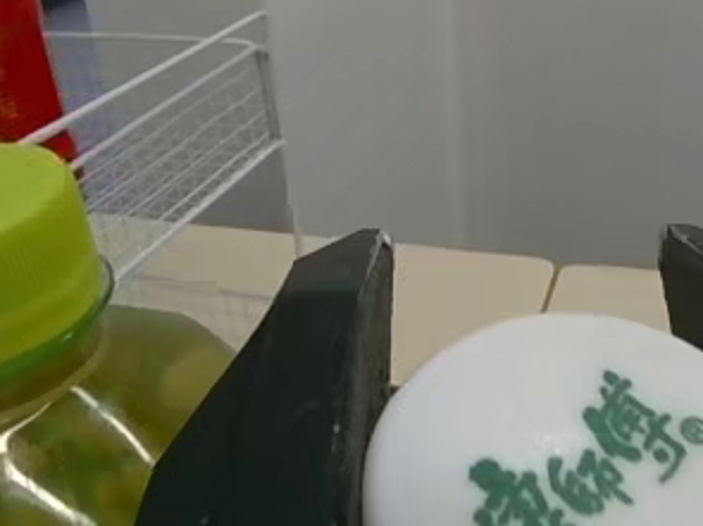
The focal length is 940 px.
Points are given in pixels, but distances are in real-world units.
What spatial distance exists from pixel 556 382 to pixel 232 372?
0.02 m

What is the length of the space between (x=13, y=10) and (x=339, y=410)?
1.234 ft

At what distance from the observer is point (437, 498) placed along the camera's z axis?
65 mm

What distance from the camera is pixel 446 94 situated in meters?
0.98

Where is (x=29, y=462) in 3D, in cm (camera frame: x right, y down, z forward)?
(-3.9, 2.4, 12.2)

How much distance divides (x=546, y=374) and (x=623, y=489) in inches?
0.42

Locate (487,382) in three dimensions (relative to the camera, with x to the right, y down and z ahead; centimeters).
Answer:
(1.0, 0.9, 7.1)

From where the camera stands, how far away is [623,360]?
7.1 cm

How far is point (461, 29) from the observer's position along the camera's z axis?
3.061 feet

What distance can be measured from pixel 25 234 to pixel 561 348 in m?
0.07

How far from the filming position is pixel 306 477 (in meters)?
0.06

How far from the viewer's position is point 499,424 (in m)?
0.07

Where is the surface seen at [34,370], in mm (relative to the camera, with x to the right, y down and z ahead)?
(-39, 13, 123)

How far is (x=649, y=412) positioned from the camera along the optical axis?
6.7 cm

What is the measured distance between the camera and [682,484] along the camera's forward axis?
0.06m

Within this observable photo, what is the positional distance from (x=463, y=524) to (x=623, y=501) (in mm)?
11

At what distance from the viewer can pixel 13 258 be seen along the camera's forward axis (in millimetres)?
112

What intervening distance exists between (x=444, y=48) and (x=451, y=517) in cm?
92.8
